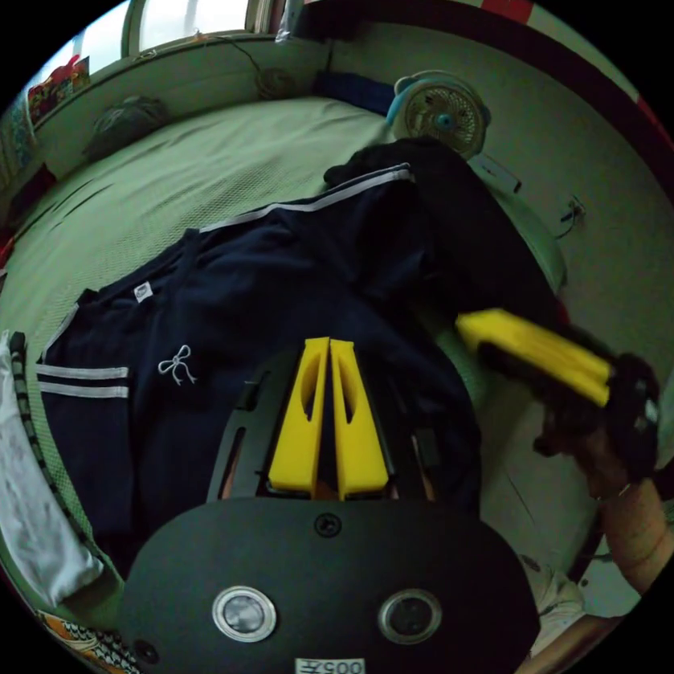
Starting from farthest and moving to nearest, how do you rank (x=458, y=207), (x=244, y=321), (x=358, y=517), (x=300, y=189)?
1. (x=300, y=189)
2. (x=458, y=207)
3. (x=244, y=321)
4. (x=358, y=517)

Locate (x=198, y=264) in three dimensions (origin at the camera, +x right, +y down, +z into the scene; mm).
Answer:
(-204, -110, 288)

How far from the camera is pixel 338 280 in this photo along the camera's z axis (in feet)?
1.03

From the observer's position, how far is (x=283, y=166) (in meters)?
0.45

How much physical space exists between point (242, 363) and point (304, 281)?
0.451 feet

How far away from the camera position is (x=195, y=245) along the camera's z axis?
0.30 metres

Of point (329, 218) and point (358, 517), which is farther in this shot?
point (329, 218)

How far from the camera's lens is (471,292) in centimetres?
26.9

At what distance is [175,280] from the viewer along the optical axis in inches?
10.78

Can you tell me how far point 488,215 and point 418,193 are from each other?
0.16 m

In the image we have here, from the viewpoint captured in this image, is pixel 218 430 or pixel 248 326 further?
pixel 248 326

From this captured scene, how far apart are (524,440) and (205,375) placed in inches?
58.18

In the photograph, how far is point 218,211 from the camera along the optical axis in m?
0.36

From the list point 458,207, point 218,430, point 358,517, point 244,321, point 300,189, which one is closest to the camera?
point 358,517

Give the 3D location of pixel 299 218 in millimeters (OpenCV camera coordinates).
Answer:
(-58, -187, 326)

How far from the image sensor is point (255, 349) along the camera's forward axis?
264 millimetres

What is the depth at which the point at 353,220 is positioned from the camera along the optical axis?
0.30 meters

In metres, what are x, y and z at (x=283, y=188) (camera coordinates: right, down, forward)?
(-0.109, -0.316, 0.416)

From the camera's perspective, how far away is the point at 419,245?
0.946 feet

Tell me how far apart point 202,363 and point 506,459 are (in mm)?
1334

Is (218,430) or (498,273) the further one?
(498,273)

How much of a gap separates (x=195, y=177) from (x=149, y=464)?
1.925ft

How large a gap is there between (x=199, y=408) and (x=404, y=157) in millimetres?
508
